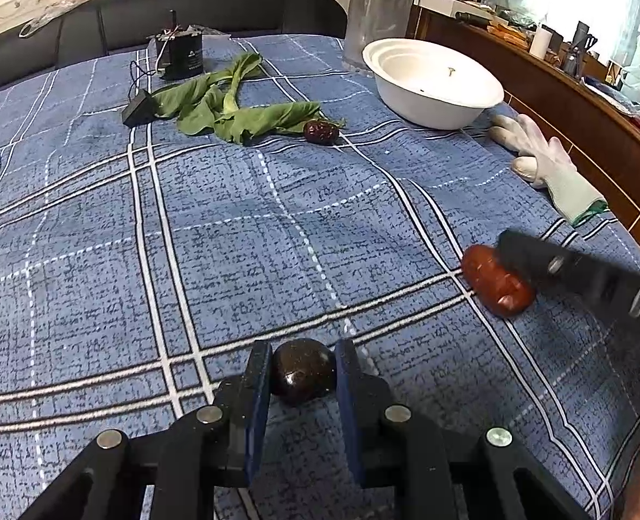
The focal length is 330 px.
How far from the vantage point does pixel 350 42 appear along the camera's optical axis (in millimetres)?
370

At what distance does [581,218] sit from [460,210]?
15.6cm

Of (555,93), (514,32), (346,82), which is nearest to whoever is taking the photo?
(346,82)

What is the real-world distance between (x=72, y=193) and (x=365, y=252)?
0.645 ft

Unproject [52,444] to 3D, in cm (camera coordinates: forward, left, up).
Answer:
(8.9, 11.0, -7.7)

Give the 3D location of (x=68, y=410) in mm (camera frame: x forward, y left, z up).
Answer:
(101, 106, -64)

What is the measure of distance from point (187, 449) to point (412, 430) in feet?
0.174

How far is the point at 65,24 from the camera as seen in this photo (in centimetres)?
65.8

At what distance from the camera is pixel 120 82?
0.314 m

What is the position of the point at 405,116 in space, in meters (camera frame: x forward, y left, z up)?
(0.295, -0.084, 0.138)

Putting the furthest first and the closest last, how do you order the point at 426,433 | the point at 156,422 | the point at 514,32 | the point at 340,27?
the point at 340,27, the point at 514,32, the point at 156,422, the point at 426,433

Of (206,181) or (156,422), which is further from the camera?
(206,181)

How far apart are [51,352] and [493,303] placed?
0.223 meters

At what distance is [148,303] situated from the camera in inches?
5.55

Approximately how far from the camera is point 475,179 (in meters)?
0.249

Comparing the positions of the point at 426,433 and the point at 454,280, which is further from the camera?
the point at 454,280

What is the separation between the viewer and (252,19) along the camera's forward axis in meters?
0.922

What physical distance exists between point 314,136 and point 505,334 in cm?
19.0

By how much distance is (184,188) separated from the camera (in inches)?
7.62

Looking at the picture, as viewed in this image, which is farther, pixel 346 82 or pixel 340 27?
pixel 340 27

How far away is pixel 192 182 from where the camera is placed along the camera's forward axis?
19.6 cm

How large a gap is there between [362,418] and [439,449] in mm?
22

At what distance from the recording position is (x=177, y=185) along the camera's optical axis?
0.193 metres
